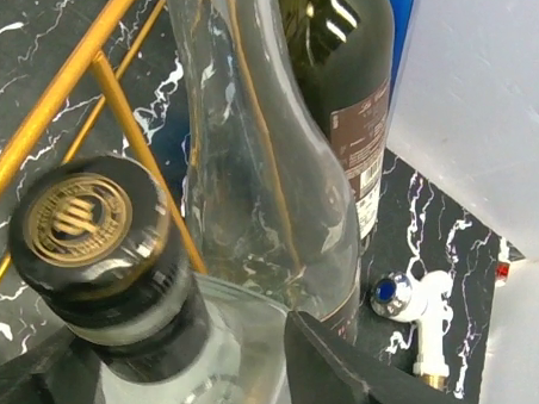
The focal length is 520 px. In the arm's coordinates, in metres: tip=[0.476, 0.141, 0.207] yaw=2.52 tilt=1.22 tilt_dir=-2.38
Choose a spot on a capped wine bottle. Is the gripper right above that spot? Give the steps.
Capped wine bottle: at (81, 232)
Going straight down, the gripper lands at: (55, 369)
Offset right in the image ≈ -0.046 m (measured in the arm's xy plane; from this camera angle, the point appears right of the landing spot)
Offset up in the image ≈ 0.003 m
Image right, in the arm's axes = (cos(yaw), sin(yaw)) = (cos(2.52), sin(2.52)) = (-0.813, 0.582)
Image up, in the arm's axes = (-sin(yaw), cos(yaw)) = (-0.582, -0.813)
Move = offset right * image right + offset up * image up = -0.046 * (-0.813, 0.582) + 0.003 * (-0.582, -0.813) = (0.036, -0.029) m
Goal = tip + move = (0.476, 0.141) + (0.036, -0.029) = (0.512, 0.112) m
Distance to move = sqrt(0.036^2 + (-0.029)^2) = 0.046 m
Lined up (within 0.02 m)? 0.046 >= 0.02, so no
